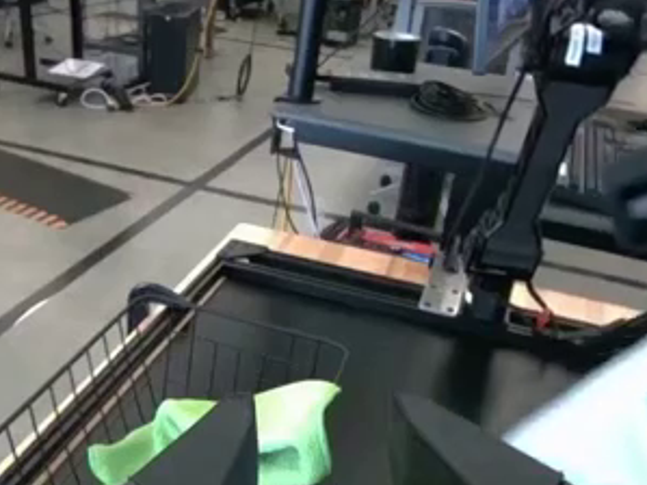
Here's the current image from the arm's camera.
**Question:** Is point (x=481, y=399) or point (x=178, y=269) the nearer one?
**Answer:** point (x=481, y=399)

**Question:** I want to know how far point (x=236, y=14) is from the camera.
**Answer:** 6831 millimeters

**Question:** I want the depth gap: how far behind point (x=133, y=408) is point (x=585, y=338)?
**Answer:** 189 millimeters

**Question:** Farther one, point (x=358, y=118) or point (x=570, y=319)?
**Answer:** point (x=358, y=118)

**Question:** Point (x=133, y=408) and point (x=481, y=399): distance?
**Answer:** 393 millimeters

